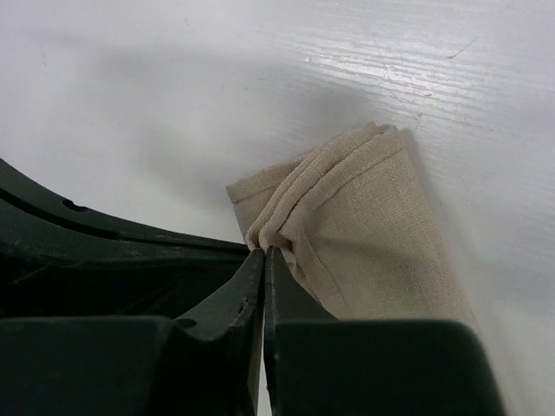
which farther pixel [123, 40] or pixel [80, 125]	pixel [80, 125]
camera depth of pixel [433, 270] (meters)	0.16
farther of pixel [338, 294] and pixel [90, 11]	pixel [90, 11]
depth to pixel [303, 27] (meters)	0.18
